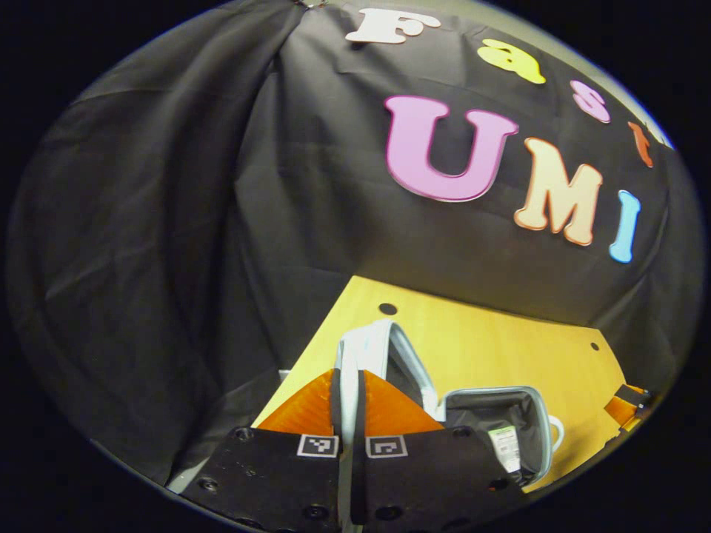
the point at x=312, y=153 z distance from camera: 22.5 in
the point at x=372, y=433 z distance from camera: 2.7 in
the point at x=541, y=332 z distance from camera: 22.0 in
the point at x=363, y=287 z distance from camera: 27.5 in
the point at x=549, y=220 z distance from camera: 18.9 in
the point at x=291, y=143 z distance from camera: 22.3 in
